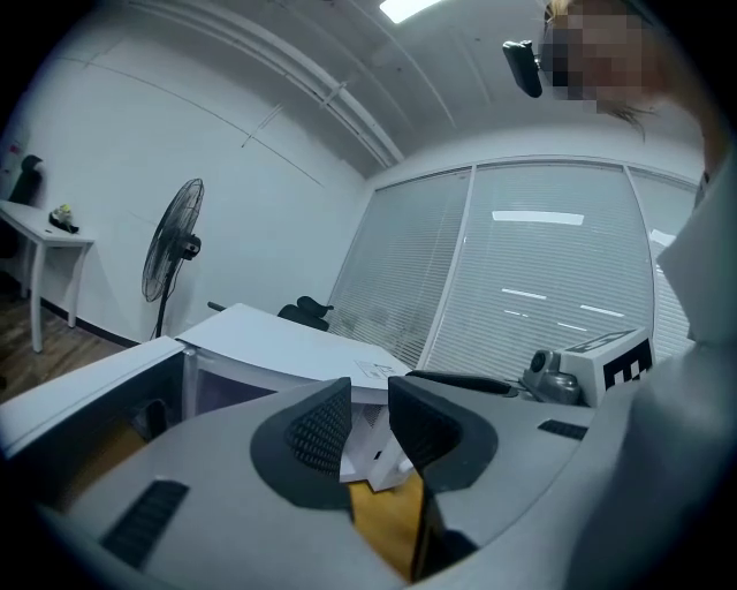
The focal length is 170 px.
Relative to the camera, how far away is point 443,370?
82.4 centimetres

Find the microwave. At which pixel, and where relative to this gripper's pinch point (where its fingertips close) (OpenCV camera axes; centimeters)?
(288, 345), offset (-14.5, 3.5, 16.4)

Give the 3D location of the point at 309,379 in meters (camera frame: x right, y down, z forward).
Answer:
(-0.075, 0.109, 0.199)

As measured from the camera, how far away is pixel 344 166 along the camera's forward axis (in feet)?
5.914

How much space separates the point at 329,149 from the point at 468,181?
1547mm

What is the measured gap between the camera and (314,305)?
1429 mm

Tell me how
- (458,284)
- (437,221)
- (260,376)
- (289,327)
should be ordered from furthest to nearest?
1. (437,221)
2. (458,284)
3. (289,327)
4. (260,376)

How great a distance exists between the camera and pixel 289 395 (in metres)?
0.077

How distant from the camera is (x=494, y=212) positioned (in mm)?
879

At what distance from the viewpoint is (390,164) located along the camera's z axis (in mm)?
1766

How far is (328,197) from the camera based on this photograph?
67.96 inches

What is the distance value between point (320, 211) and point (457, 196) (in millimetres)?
1302

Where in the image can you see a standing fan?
(173, 242)

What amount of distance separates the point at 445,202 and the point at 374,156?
115.8 cm

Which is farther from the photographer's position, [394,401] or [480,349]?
[480,349]

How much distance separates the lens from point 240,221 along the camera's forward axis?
3.989 ft

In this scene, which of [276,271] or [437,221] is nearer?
[437,221]

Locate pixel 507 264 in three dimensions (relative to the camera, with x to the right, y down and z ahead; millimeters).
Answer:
(722, -151, 767)

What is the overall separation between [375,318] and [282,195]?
141.2 cm
